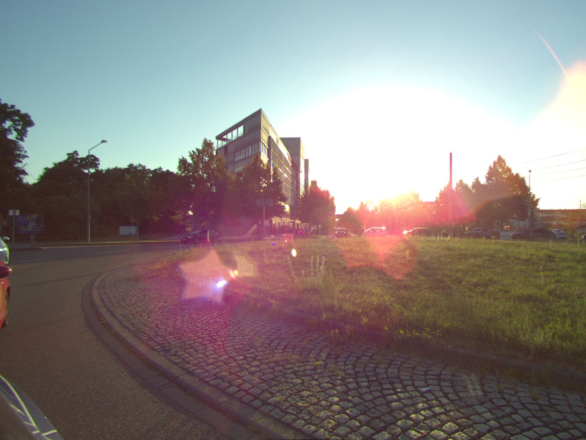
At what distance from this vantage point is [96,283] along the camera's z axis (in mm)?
9595

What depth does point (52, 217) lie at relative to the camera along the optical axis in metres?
51.9

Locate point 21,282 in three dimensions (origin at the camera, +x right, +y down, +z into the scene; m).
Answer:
(-7.49, 1.66, 10.45)

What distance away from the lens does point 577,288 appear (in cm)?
629

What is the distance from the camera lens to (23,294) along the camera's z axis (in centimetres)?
841

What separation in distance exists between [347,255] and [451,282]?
6412 mm

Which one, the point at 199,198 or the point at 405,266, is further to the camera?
the point at 199,198

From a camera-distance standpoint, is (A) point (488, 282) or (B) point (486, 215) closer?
(A) point (488, 282)

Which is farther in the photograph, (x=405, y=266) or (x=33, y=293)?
(x=405, y=266)

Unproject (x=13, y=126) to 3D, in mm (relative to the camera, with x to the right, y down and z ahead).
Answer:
(-31661, -10349, 42987)

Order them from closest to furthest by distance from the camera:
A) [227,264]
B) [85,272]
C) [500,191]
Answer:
[227,264], [85,272], [500,191]

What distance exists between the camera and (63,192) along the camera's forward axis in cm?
6136

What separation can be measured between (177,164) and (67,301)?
46.0 metres

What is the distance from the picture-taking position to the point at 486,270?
9.05 meters

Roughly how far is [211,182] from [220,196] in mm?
4361

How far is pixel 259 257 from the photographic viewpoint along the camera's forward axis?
1377 centimetres

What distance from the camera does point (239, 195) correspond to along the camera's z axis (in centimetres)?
5280

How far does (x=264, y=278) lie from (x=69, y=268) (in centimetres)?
908

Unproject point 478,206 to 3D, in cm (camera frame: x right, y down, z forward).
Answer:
(3538, -255, 6792)

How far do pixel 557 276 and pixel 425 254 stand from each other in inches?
216

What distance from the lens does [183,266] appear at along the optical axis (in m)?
11.3

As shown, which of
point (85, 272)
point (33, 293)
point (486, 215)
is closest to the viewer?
point (33, 293)

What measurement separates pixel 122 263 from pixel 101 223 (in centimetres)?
5472
